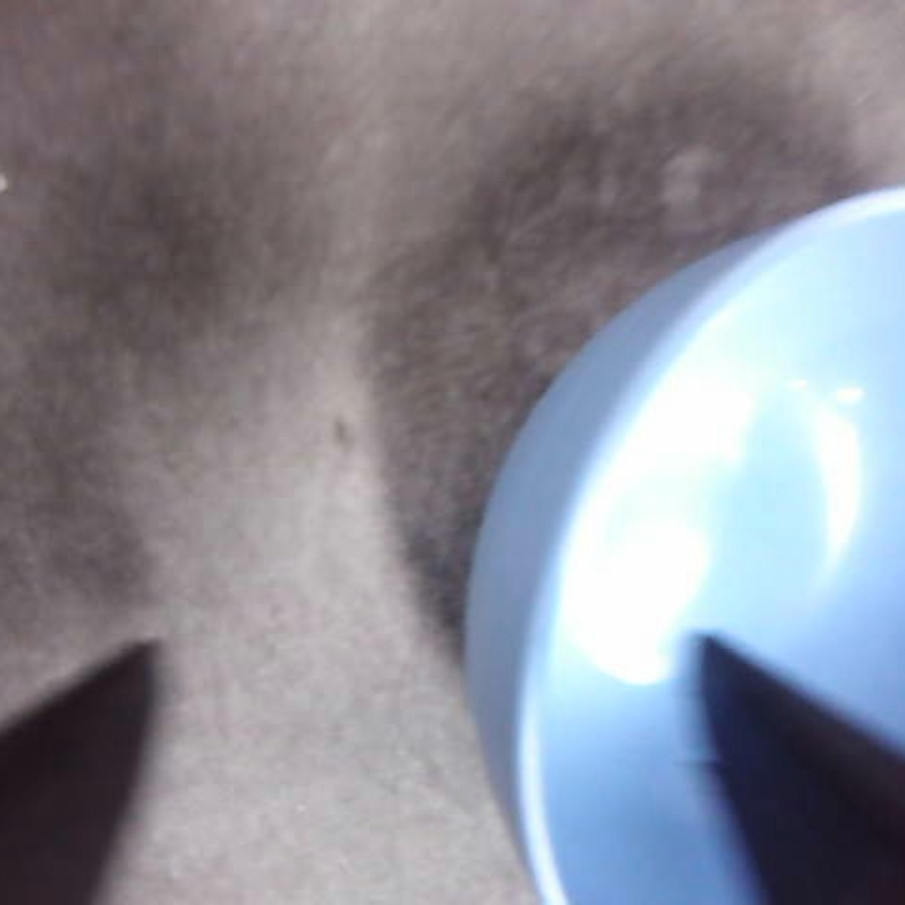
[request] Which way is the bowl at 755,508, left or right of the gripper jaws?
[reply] right
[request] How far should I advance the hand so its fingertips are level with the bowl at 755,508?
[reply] 6cm
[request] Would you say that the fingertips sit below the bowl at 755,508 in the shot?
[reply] yes
